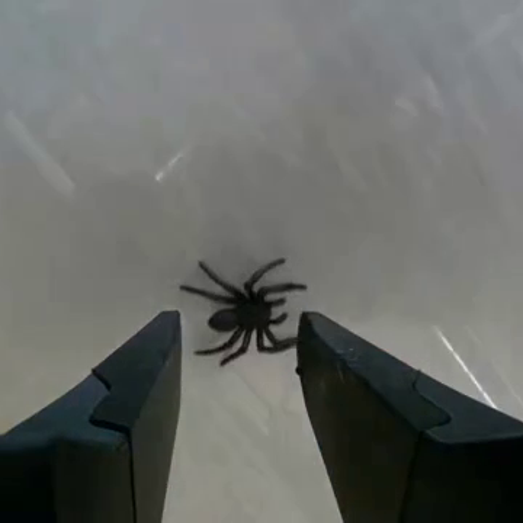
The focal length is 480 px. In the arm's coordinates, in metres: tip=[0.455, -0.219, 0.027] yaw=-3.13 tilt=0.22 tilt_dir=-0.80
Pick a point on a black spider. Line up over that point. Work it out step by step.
Black spider: pixel (246, 318)
Spot straight below the gripper: (256, 313)
Gap right in the image: about -0.003 m
Gap up in the image: about -0.002 m
Image right, in the arm's axes = (cos(yaw), sin(yaw)) = (cos(-3.13), sin(-3.13)) = (-1.000, -0.012)
Image up, in the arm's axes = (-sin(yaw), cos(yaw)) = (0.012, -1.000)
Move = gap right * image right + gap up * image up = -0.003 * (-1.000, -0.012) + (-0.002) * (0.012, -1.000) = (0.003, 0.002) m
New position = tip + move = (0.455, -0.219) + (0.003, 0.002) = (0.458, -0.217) m
Length of the move = sqrt(0.003^2 + 0.002^2) = 0.004 m
Lined up already (within 0.02 m)? 0.004 < 0.02, so yes
